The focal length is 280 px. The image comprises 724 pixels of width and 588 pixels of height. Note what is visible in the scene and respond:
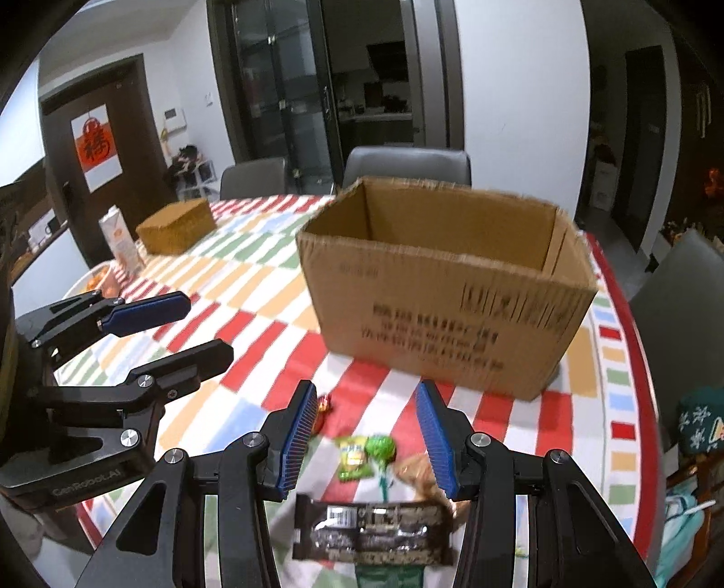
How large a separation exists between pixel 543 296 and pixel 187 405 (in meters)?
0.376

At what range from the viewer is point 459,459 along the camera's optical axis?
2.91 inches

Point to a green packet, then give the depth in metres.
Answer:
(355, 455), 0.214 metres

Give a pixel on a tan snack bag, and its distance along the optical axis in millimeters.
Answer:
(419,468), 195 millimeters

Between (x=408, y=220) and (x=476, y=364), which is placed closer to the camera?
(x=476, y=364)

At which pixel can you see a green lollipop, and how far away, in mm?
[381, 448], 211 mm

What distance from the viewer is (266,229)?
604mm

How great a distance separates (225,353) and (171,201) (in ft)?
8.052

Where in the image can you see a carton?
[120, 240]

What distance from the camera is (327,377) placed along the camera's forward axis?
11.61 inches

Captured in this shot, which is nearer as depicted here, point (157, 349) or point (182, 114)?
point (157, 349)

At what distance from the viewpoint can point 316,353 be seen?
0.321 m

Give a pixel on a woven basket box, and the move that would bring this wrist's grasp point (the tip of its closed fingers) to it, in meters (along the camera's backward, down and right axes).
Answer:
[177, 226], offset (-0.430, -0.250, -0.474)

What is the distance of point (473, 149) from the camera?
1.079m

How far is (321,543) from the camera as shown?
0.158 metres

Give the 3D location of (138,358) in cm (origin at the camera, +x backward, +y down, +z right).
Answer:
(-34.1, 7.6, -37.3)

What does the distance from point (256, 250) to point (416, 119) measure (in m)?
1.337

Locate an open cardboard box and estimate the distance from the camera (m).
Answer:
[448, 294], 0.189 m

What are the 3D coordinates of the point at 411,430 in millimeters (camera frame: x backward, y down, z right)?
(-240, 110, 42)

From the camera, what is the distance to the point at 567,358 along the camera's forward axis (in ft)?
0.874

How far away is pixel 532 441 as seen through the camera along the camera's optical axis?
209 millimetres

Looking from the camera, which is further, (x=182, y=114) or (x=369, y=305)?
(x=182, y=114)

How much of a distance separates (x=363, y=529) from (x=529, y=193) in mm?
1425
